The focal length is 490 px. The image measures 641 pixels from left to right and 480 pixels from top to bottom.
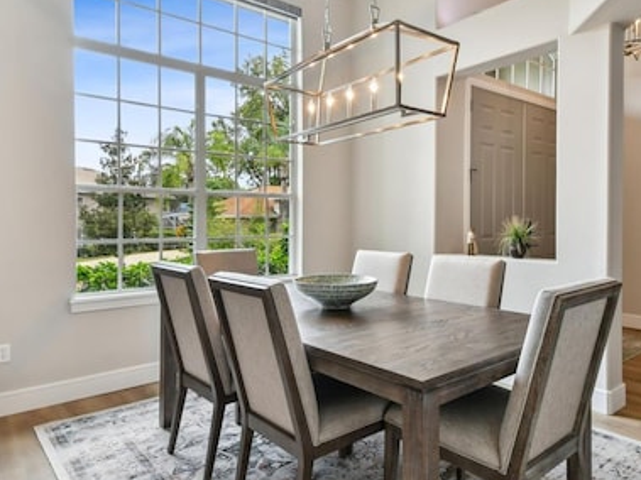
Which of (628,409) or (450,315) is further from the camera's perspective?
(628,409)

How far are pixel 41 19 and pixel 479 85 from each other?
3465 millimetres

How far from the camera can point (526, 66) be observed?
5.05 meters

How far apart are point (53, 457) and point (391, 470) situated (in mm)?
1757

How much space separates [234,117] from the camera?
4.18m

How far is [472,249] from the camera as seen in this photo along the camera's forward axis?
4.12 metres

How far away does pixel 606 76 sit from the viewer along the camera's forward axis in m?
2.83

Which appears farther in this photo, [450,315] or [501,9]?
[501,9]

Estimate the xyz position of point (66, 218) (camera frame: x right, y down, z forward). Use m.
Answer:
(-1.65, -0.14, 3.38)

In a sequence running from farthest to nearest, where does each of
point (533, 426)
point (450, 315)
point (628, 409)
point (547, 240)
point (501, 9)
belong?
point (547, 240) → point (501, 9) → point (628, 409) → point (450, 315) → point (533, 426)

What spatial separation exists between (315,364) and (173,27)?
3.15 meters

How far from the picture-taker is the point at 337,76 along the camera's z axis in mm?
4728

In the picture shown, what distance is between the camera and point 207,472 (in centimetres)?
223

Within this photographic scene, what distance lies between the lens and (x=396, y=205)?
4385 millimetres

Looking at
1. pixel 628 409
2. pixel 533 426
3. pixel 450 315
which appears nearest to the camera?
pixel 533 426

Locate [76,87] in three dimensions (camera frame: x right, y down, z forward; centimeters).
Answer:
(-164, -104, 347)

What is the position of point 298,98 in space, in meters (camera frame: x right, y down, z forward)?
(-0.18, -1.30, 4.49)

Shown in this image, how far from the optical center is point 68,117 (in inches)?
133

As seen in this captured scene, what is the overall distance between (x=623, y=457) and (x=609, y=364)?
2.31 ft

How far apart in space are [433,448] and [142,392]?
265cm

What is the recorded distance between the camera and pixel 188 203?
3.95 meters

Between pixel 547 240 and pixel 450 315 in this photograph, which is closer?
pixel 450 315

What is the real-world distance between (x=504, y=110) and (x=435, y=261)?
2.65m
